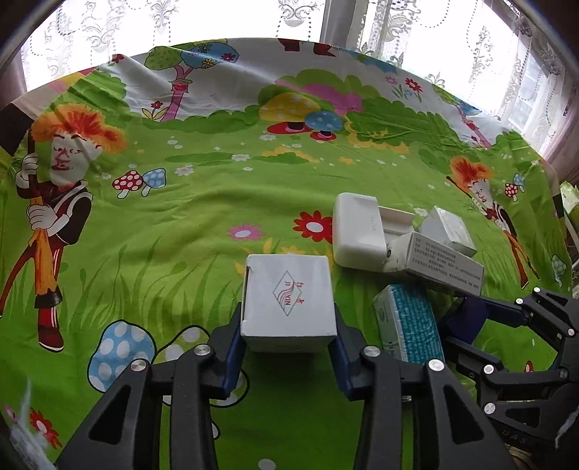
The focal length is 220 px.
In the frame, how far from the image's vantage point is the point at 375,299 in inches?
5.31

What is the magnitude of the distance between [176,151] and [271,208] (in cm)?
14.6

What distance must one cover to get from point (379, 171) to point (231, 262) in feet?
0.68

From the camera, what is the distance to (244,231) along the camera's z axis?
169 mm

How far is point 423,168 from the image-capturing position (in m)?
0.27

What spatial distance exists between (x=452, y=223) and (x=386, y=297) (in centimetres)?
10.2

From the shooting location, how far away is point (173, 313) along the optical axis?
4.70 inches

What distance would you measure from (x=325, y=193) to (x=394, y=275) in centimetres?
10.6

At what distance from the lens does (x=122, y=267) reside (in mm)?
133

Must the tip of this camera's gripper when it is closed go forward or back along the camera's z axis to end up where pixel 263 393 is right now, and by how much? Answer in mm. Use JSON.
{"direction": "back", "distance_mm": 27}

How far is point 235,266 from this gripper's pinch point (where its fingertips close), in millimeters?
45

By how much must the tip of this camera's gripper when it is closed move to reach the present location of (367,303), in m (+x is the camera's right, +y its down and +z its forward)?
(0.056, 0.002, 0.012)

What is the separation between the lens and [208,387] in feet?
0.21

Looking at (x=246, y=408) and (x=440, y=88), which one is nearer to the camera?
(x=246, y=408)

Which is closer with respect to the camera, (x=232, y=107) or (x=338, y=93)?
(x=232, y=107)

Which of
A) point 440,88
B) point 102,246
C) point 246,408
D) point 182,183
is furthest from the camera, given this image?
point 440,88

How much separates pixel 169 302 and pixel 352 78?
16.50 inches

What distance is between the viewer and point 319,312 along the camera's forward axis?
0.09 m

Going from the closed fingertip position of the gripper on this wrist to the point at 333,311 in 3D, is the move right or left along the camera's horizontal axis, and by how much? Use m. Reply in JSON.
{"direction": "right", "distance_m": 0.020}

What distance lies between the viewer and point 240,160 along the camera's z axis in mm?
225

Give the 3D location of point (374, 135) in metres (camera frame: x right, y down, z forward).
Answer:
(0.137, -0.177, 0.291)

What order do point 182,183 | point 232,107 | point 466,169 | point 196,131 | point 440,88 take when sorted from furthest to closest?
point 440,88
point 466,169
point 232,107
point 196,131
point 182,183

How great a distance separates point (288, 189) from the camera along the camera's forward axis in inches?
7.85

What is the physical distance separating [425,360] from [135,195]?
0.27 metres

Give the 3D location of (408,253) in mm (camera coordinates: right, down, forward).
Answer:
(69, 2, 111)

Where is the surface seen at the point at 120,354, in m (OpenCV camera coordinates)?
(-0.097, 0.062, 0.093)

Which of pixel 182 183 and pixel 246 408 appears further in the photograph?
pixel 182 183
